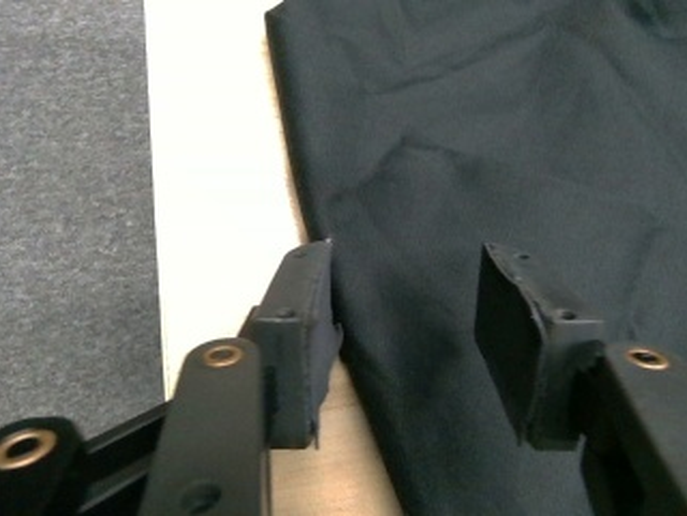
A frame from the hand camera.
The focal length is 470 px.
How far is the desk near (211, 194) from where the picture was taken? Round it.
12 centimeters
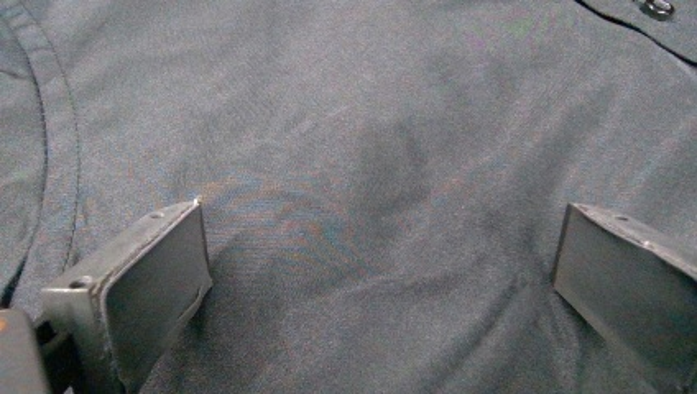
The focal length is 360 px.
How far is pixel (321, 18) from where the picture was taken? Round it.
14 centimeters
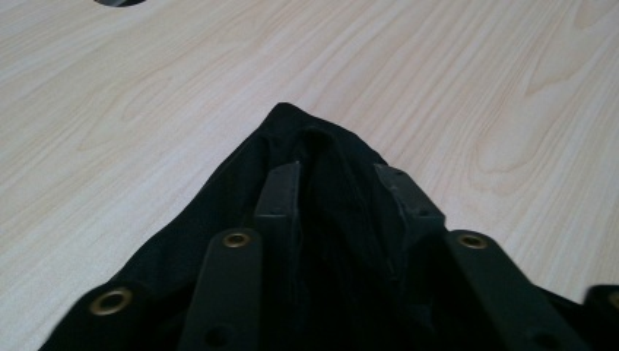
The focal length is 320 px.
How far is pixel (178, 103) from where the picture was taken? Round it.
18 centimeters
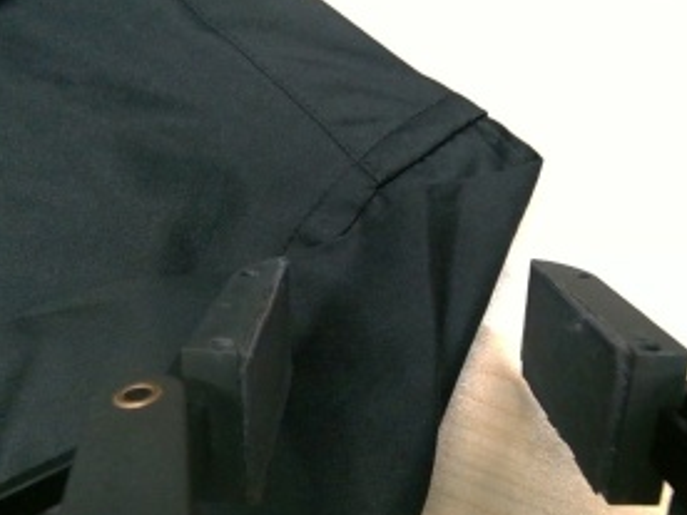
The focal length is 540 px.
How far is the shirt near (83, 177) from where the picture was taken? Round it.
12 centimeters
